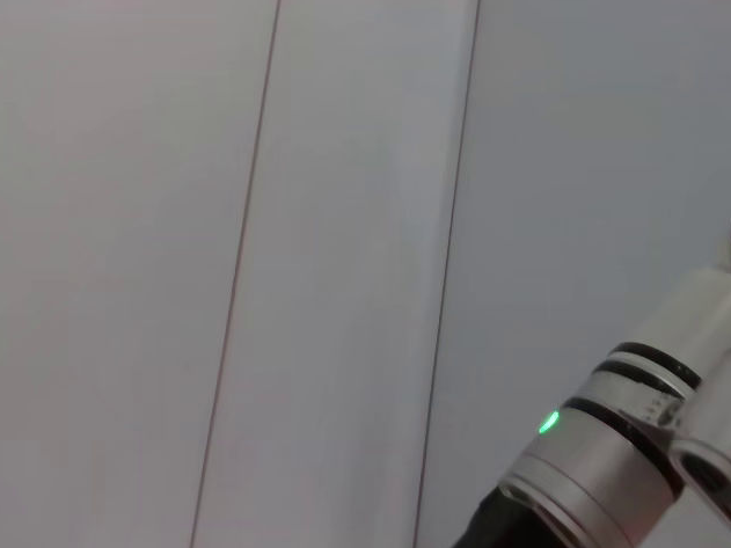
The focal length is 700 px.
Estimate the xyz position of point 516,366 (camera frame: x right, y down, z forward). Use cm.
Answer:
(16.5, 10.2, 77.9)

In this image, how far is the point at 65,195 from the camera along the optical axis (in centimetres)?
43.7

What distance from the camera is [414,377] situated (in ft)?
2.560

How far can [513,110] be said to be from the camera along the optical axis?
32.64 inches

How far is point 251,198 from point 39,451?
24.2 cm

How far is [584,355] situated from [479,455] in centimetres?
16.1

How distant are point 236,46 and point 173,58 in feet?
0.216

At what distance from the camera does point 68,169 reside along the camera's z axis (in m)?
0.439

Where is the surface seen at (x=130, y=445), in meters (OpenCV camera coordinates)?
(-0.158, 0.116, 0.477)

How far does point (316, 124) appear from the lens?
631mm

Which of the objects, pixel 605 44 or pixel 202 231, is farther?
pixel 605 44

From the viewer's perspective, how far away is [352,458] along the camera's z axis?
2.257 feet

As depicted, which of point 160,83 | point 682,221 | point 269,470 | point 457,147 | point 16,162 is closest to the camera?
point 16,162

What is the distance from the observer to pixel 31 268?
42.0 centimetres

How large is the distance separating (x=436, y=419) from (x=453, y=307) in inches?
5.17

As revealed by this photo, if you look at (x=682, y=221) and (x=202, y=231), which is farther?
(x=682, y=221)

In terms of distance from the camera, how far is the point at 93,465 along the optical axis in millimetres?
455

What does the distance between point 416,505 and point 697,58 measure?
56.0cm

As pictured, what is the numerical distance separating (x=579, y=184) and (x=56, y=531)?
59.9cm

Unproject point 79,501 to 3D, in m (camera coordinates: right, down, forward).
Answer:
(-0.181, 0.144, 0.448)

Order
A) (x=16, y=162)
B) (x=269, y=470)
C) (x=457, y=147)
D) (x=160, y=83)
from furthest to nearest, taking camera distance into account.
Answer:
(x=457, y=147), (x=269, y=470), (x=160, y=83), (x=16, y=162)

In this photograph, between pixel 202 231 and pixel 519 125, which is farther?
pixel 519 125

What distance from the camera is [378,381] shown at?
722 mm
